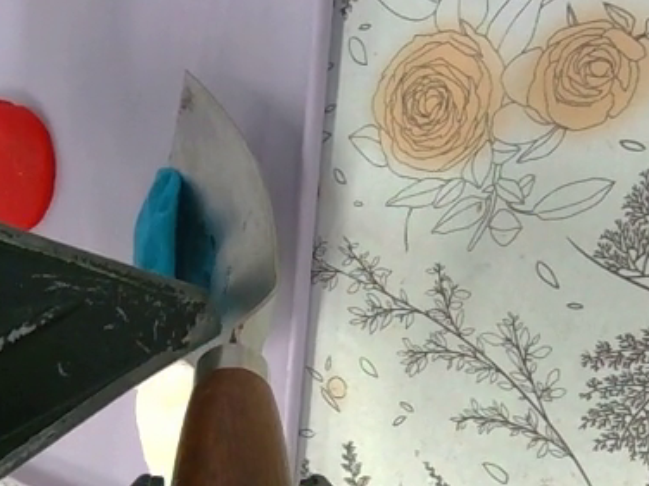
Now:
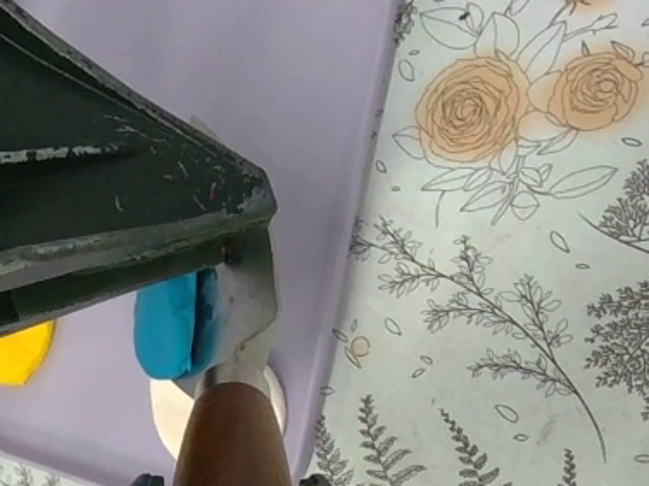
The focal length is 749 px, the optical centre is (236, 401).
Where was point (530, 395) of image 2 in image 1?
[520, 454]
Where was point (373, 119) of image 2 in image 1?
[325, 118]
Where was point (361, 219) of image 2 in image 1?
[324, 240]
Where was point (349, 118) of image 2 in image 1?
[298, 116]
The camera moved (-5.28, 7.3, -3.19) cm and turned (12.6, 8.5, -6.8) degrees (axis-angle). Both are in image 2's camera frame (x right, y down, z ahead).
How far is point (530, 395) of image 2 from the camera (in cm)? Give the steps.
In image 1: (520, 454)
Lens distortion: small
With the camera's turn undone = (520, 454) rotated by (-12.6, -8.5, 6.8) degrees = (390, 646)
Disparity in y = 646 - 395 = 251 px
Pixels from centre = 646 - 401 = 245 px
Depth = (focal length · move down - pixels from centre · move ahead) / disparity = (749 · 7.3 - 245 · (-3.19)) / 251 = (5467.7 - (-781.55)) / 251 = 6249.25 / 251 = 24.9 cm
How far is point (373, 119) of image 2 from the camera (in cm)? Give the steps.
In image 1: (325, 118)
Lens distortion: small
With the camera's turn undone = (325, 118) rotated by (-12.6, -8.5, 6.8) degrees = (233, 301)
Disparity in y = 301 - 119 = 182 px
Pixels from centre = 301 - 401 = -100 px
Depth = (focal length · move down - pixels from centre · move ahead) / disparity = (749 · 7.3 - (-100) · (-3.19)) / 182 = (5467.7 - 319) / 182 = 5148.7 / 182 = 28.3 cm
